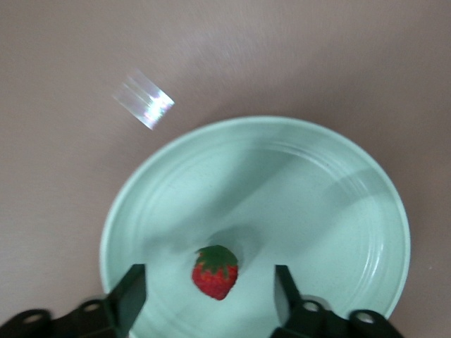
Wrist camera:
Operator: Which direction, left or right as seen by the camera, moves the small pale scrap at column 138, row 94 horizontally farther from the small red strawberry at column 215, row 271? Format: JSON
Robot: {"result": "left"}
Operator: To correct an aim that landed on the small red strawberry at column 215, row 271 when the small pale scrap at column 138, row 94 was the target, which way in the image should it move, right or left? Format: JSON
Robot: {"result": "left"}
